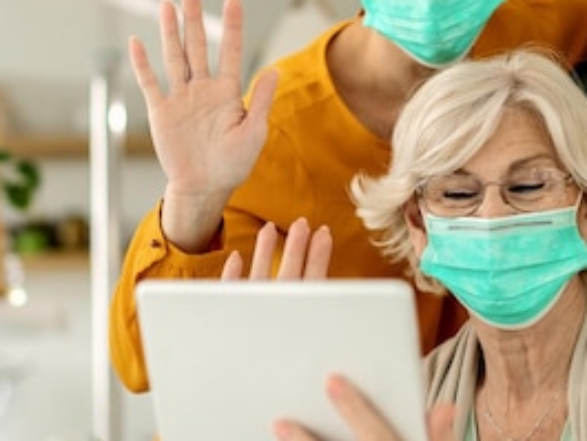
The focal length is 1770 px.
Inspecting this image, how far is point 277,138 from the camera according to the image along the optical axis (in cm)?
208

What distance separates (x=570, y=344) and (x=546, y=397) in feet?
0.20

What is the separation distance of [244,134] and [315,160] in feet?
0.97

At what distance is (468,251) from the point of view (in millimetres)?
1705

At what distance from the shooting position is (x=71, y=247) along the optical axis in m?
6.81

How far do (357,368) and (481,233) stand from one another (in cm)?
57

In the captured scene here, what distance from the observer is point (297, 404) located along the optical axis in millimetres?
1207

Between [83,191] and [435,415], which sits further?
[83,191]

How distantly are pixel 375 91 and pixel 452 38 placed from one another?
16 centimetres

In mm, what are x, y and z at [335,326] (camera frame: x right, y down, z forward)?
(27, 68, 1139)

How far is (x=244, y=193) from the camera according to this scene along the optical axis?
6.77 ft

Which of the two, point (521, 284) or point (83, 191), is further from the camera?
point (83, 191)

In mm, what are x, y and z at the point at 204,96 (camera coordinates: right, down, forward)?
(-89, -125, 1780)

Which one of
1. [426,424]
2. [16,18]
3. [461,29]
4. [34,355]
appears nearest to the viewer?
[426,424]

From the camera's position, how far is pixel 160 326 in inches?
48.1

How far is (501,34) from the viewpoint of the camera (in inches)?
84.9

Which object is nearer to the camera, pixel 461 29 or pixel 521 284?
pixel 521 284

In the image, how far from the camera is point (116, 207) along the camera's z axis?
4.48m

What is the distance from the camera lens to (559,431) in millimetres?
1749

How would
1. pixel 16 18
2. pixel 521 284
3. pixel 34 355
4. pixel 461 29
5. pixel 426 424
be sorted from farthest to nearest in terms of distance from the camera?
pixel 34 355 > pixel 16 18 > pixel 461 29 > pixel 521 284 > pixel 426 424

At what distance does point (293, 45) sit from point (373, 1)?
2.33 m

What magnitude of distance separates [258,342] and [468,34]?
91 centimetres

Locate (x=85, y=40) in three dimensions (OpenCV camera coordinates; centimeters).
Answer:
(-50, -44, 431)
